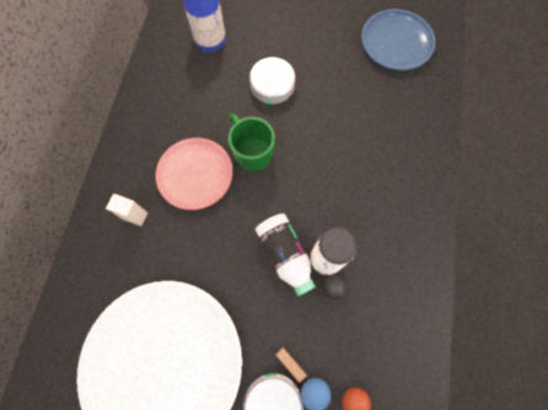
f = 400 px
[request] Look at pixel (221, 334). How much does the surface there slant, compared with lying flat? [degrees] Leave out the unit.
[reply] 27
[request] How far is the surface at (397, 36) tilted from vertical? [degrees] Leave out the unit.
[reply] 90
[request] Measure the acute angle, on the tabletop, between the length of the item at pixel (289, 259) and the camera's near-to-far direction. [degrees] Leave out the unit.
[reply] 26
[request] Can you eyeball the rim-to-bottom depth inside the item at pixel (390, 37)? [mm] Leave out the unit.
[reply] 15
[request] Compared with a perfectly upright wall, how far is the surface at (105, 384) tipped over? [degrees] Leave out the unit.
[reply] 67
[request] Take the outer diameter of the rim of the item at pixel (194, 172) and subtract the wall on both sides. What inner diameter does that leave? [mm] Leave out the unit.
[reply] 125
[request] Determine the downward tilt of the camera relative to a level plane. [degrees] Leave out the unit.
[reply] 74
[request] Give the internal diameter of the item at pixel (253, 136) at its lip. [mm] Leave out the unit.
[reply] 69
